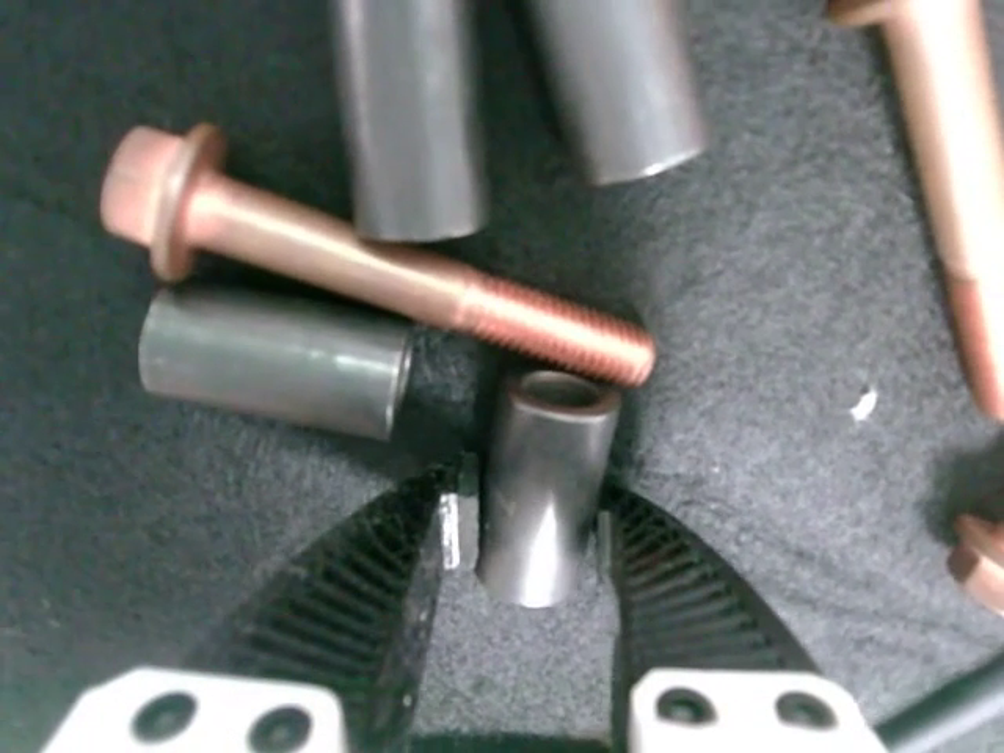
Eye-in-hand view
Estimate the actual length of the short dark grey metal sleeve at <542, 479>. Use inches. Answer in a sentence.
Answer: The estimated length of the short dark grey metal sleeve at <542, 479> is 1.7 inches.
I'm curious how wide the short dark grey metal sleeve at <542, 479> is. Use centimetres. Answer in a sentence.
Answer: The short dark grey metal sleeve at <542, 479> is roughly 2.0 centimetres across.
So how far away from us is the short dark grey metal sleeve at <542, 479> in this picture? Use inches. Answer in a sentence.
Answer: The distance from the camera to the short dark grey metal sleeve at <542, 479> is 4.6 inches.
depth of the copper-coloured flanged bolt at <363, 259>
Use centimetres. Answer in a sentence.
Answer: From the lens, the copper-coloured flanged bolt at <363, 259> is about 11.8 centimetres away.
